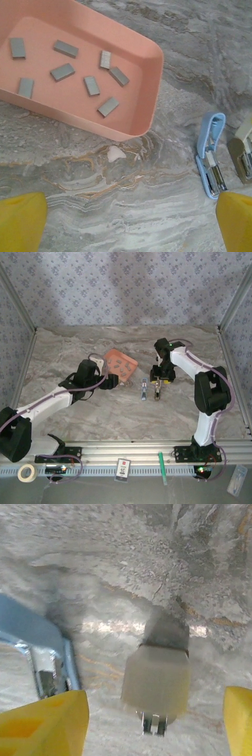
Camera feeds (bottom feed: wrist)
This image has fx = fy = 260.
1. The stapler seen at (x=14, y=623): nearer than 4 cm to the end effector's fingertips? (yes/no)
No.
